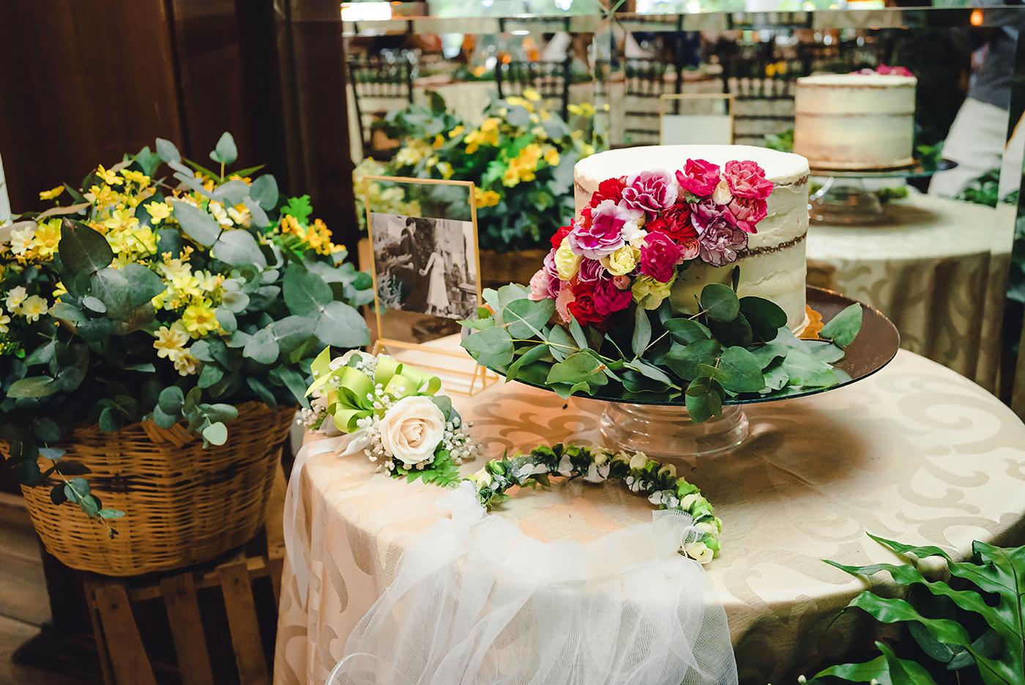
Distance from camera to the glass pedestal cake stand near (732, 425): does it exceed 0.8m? Yes.
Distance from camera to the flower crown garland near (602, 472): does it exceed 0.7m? Yes.
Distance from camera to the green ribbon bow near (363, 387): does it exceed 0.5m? Yes.
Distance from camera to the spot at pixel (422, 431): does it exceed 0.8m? Yes.
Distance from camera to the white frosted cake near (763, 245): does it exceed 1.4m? No.
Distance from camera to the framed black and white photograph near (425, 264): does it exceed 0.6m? Yes.
